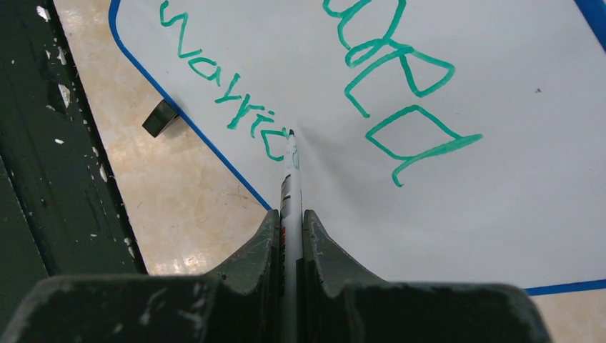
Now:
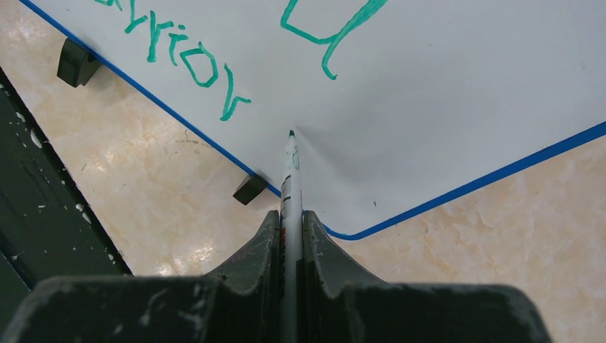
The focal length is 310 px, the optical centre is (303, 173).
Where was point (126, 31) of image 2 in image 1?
[215, 101]
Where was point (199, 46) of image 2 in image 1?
[282, 130]
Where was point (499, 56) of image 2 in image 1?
[553, 208]
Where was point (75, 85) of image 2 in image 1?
[155, 135]
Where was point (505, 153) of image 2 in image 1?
[540, 278]
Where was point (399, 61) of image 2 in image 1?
[463, 188]
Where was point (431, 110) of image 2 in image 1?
[481, 230]
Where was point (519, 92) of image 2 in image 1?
[565, 237]
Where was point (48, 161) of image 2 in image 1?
[109, 194]
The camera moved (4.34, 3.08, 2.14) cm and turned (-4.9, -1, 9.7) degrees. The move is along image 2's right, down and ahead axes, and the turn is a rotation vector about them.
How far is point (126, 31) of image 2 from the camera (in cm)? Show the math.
In image 1: (215, 101)
Lens distortion: small
Corrected for the turn = (215, 101) rotated by (4.9, 1, -9.7) degrees = (206, 89)
Parallax in x = 206 - 126 = 80 px
Pixels from centre = 206 - 303 = -97 px
Depth = (focal length * move right - pixels from centre * move ahead) / parallax = (310 * 4.34 - (-97) * 2.14) / 80 = (1345.4 - (-207.58)) / 80 = 1552.98 / 80 = 19.4 cm
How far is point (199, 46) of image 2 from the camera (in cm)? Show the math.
In image 1: (282, 130)
Lens distortion: small
Corrected for the turn = (282, 130) rotated by (4.9, 1, -9.7) degrees = (278, 107)
Parallax in x = 278 - 199 = 79 px
Pixels from centre = 278 - 303 = -25 px
Depth = (focal length * move right - pixels from centre * move ahead) / parallax = (310 * 4.34 - (-25) * 2.14) / 79 = (1345.4 - (-53.5)) / 79 = 1398.9 / 79 = 17.7 cm
